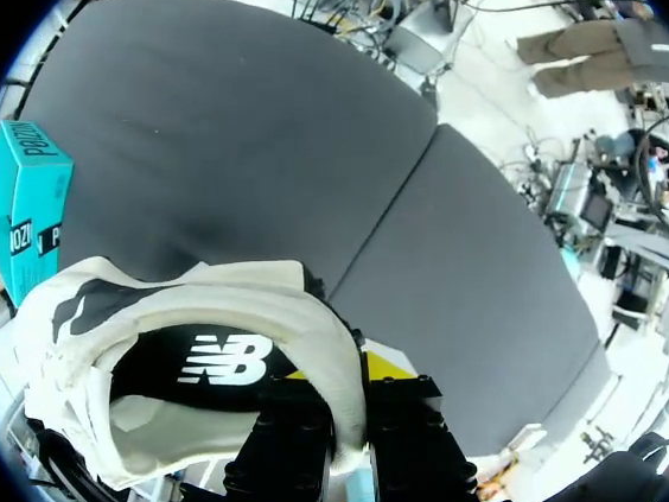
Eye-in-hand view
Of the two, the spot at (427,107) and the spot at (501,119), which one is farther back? The spot at (501,119).
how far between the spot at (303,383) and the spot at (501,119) 63.8 in.
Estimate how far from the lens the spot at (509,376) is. 19.1 in.
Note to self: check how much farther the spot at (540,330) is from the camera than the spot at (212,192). 5.8 in.
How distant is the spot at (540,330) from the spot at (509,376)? 5.9 in.
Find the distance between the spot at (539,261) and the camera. 16.3 in.
